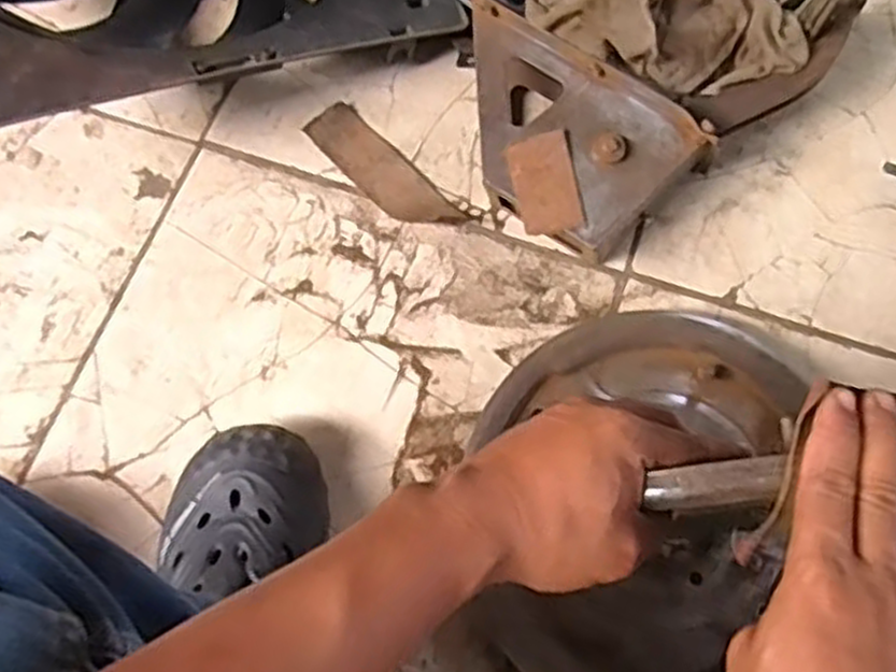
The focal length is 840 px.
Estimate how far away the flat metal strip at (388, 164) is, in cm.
76.6
